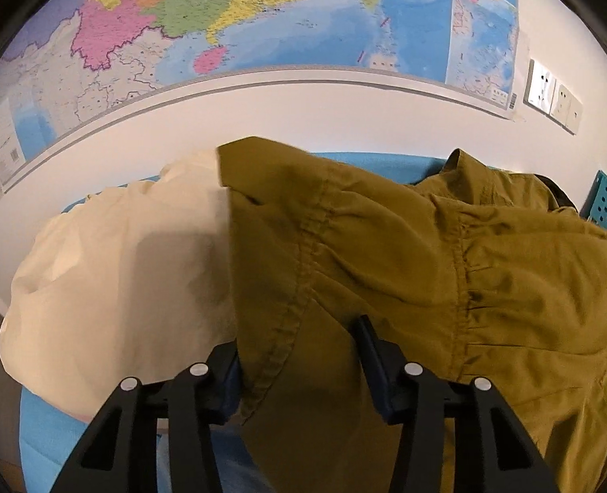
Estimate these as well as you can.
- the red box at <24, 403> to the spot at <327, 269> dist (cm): can't see any red box
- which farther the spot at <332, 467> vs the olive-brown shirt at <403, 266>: olive-brown shirt at <403, 266>
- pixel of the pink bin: pink bin not visible
